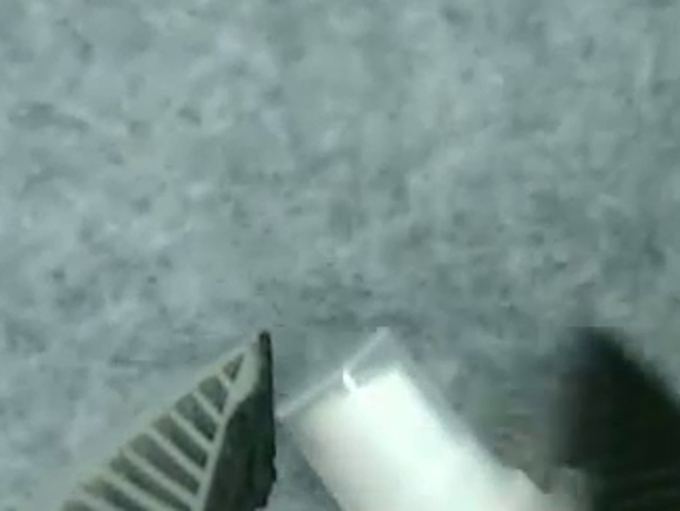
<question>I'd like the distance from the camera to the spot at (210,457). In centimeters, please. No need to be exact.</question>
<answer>Approximately 11 cm.</answer>
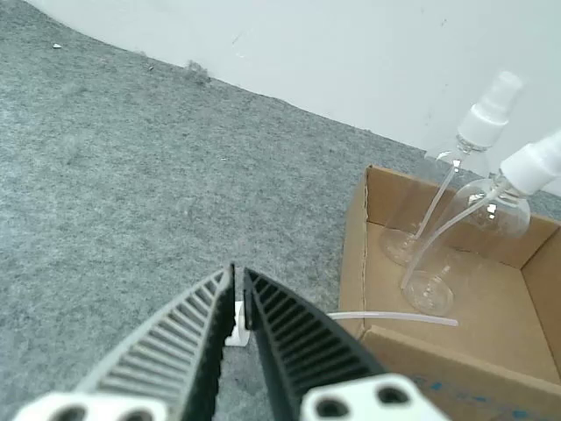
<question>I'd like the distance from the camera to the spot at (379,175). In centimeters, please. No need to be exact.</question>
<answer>Approximately 30 cm.</answer>
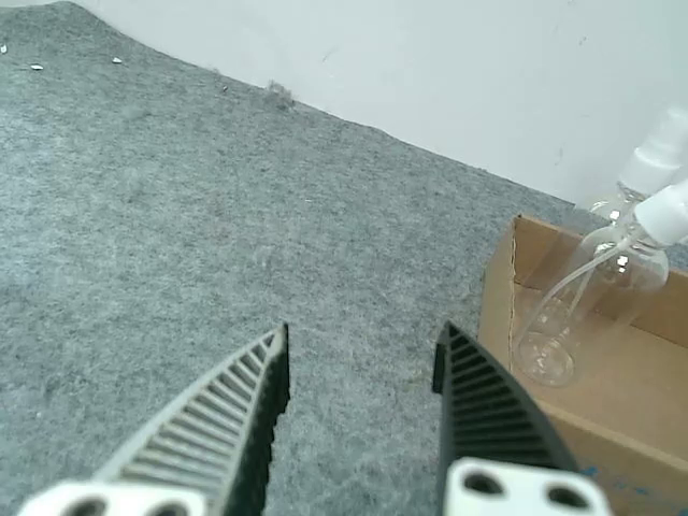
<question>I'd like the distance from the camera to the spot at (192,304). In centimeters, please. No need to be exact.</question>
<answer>Approximately 27 cm.</answer>
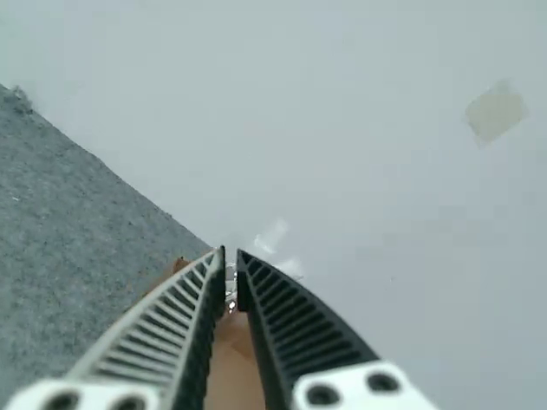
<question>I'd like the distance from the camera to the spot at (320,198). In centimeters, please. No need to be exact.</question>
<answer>Approximately 50 cm.</answer>
